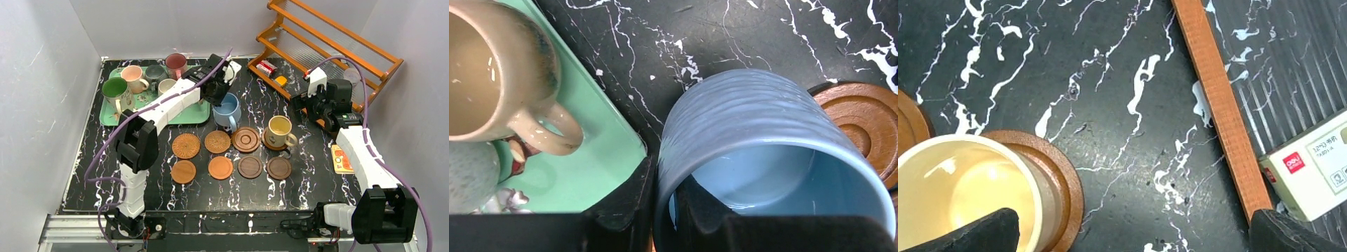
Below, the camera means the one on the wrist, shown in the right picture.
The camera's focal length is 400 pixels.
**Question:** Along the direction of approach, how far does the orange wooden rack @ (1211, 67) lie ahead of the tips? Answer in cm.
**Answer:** 16.7cm

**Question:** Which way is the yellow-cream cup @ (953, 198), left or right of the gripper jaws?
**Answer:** left

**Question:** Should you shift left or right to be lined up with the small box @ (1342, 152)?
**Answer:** right

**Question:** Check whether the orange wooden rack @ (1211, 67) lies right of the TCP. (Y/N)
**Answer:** Y

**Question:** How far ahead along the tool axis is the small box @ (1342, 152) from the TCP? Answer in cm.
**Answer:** 10.6cm

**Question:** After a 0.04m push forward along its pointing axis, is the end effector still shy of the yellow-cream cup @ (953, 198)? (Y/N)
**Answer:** Y

